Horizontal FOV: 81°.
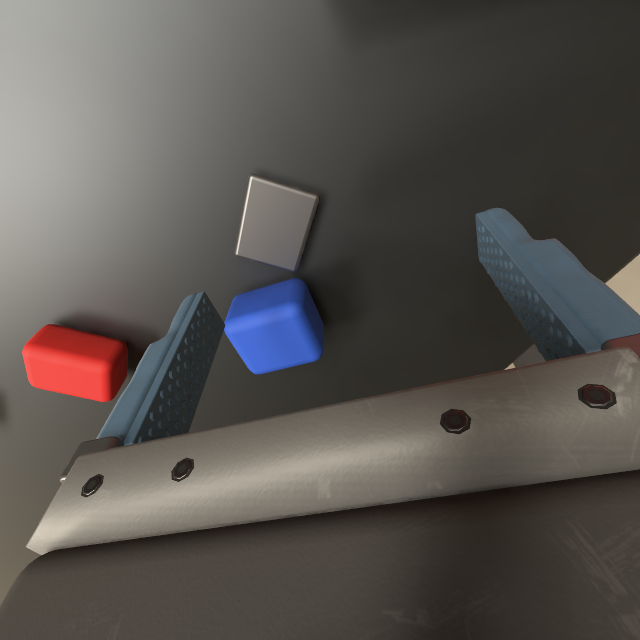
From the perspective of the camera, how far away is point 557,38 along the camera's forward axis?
0.17 metres

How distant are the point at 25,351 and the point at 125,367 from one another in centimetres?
6.4

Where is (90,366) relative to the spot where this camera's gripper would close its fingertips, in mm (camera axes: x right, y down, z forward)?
(-169, 51, 109)

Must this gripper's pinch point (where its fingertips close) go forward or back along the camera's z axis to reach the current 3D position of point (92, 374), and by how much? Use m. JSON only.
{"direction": "forward", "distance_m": 0.112}

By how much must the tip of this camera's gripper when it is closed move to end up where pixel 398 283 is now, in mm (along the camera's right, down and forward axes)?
(47, -6, 100)

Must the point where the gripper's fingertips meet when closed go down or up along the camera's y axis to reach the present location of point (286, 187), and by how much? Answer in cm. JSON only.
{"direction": "up", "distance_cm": 5.6}

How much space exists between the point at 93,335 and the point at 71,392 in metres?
0.04

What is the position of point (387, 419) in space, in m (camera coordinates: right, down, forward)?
(0.012, 0.017, 0.065)

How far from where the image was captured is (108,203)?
0.731 ft

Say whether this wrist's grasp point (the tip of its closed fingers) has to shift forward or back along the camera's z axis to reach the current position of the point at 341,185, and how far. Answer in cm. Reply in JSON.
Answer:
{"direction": "forward", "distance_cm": 6.0}

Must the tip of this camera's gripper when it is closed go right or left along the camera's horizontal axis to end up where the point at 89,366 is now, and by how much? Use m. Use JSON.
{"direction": "left", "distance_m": 0.169}

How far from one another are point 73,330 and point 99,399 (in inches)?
2.17

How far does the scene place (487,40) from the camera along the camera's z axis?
17.1cm

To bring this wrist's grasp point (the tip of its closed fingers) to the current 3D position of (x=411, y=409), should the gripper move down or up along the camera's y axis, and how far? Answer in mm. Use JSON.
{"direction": "down", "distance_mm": 34}

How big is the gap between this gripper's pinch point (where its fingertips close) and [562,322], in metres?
0.09

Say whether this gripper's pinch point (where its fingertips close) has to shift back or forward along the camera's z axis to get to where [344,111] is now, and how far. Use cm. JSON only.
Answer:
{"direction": "forward", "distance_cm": 3.7}

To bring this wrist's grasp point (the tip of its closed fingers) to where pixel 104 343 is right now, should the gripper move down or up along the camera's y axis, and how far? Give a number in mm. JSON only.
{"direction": "down", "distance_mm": 36}

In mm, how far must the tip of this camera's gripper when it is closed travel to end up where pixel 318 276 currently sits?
98

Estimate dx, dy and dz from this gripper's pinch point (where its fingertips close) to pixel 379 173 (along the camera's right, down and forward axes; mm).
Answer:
(27, -64, 55)

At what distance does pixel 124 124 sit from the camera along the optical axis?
196 millimetres
